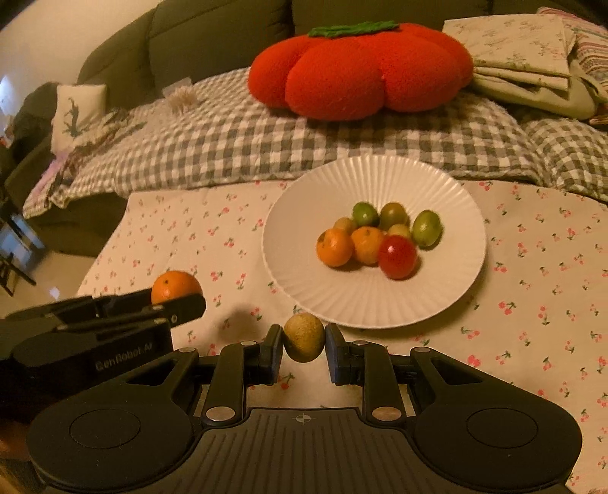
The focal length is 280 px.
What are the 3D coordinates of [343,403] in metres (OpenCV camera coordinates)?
(0.031, 0.111, 0.204)

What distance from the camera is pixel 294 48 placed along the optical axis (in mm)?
328

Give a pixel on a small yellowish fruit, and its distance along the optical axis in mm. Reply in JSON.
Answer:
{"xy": [304, 337], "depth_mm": 127}

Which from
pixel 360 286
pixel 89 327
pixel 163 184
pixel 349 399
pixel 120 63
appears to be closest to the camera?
pixel 89 327

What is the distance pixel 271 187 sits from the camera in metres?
0.385

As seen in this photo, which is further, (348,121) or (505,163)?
(348,121)

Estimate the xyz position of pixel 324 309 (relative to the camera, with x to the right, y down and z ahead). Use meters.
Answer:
(0.015, 0.036, 0.218)

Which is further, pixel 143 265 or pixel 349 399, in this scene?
pixel 143 265

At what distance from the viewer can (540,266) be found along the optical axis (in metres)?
0.222

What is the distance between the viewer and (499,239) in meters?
0.256

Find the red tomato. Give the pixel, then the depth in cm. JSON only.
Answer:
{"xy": [397, 256], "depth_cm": 22.9}

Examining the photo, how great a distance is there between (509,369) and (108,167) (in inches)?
30.79

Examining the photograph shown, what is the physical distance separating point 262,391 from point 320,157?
0.290 meters

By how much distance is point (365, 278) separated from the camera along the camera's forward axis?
0.260 meters

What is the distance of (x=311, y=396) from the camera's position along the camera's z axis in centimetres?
21.3

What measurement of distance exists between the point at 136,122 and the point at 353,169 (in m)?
0.805

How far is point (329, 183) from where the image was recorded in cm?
31.7

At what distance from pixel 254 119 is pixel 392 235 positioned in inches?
11.58

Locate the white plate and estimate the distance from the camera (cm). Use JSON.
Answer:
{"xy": [374, 304], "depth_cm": 22.6}

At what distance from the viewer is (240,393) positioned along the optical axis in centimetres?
6.6
